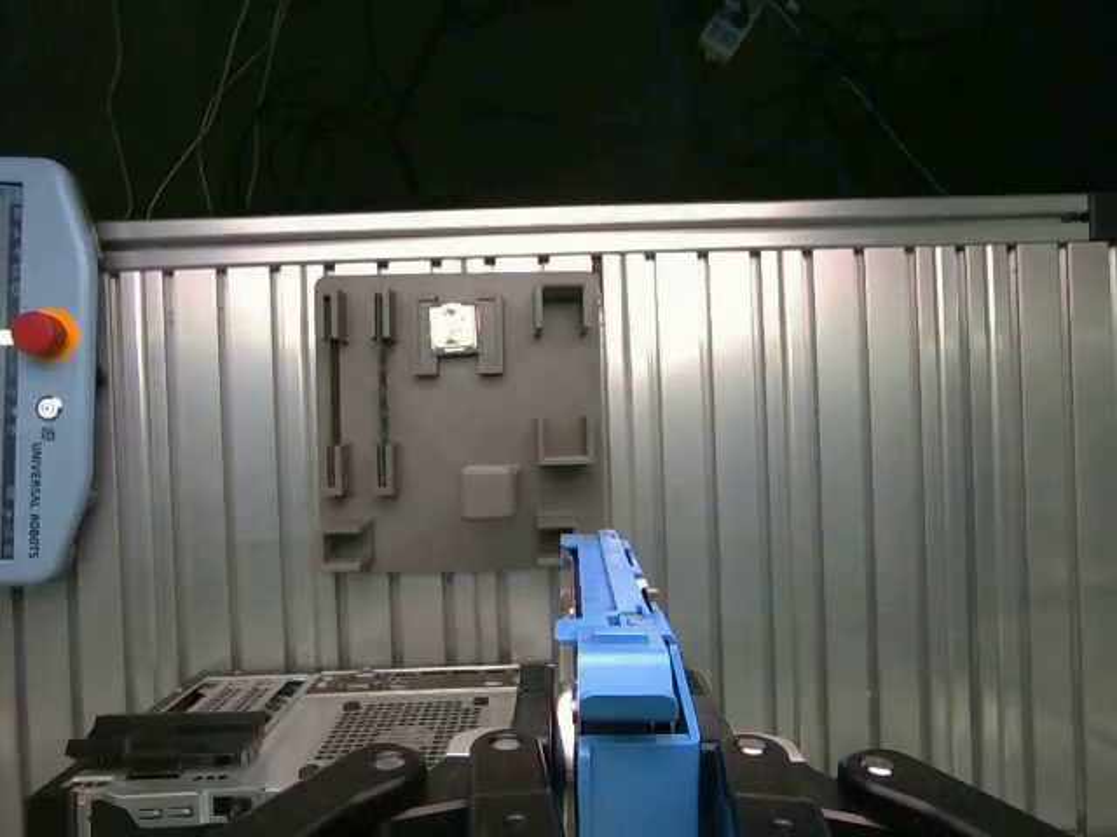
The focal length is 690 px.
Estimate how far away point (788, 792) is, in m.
0.098
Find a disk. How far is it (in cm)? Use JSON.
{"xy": [611, 672], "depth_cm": 12.3}
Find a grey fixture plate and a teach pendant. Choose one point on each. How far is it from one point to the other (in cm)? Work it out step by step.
Grey fixture plate: at (458, 419), depth: about 50.6 cm
Teach pendant: at (35, 367), depth: about 46.9 cm
Difference in the image plane: about 28.9 cm
Depth difference = 50.6 - 46.9 = 3.7 cm
Total distance = sqrt(difference in the image plane^2 + depth difference^2) = sqrt(28.9^2 + 3.7^2) = 29.1 cm
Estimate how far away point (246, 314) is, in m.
0.511
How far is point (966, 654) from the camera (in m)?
0.528
